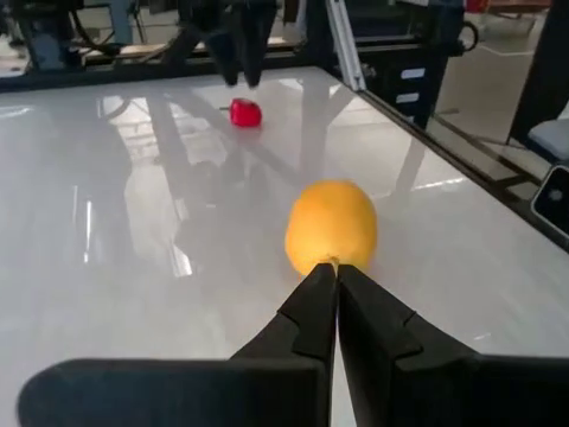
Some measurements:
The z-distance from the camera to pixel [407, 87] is 25.2in.
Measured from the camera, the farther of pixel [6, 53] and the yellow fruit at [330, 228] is pixel [6, 53].
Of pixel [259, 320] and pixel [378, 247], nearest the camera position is pixel [259, 320].
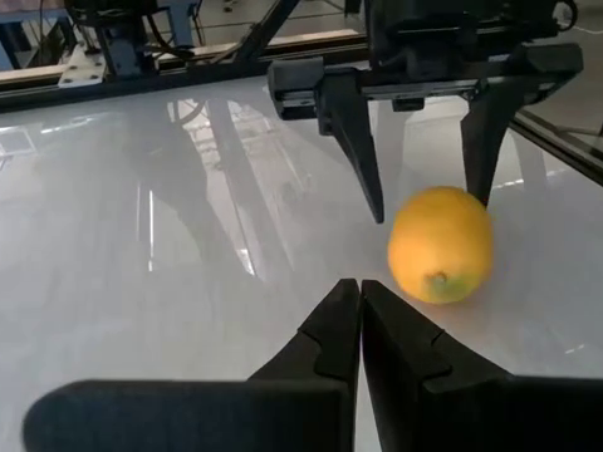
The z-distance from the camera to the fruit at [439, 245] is 7.6in.
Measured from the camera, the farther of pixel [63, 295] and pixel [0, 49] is pixel [0, 49].
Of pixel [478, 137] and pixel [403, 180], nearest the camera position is pixel [478, 137].
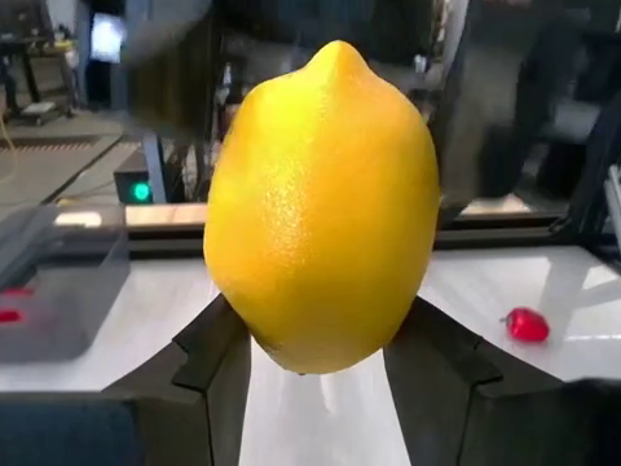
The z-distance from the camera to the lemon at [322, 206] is 2.5in.
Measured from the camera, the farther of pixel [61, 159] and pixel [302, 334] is pixel [61, 159].
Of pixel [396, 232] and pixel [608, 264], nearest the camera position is pixel [396, 232].
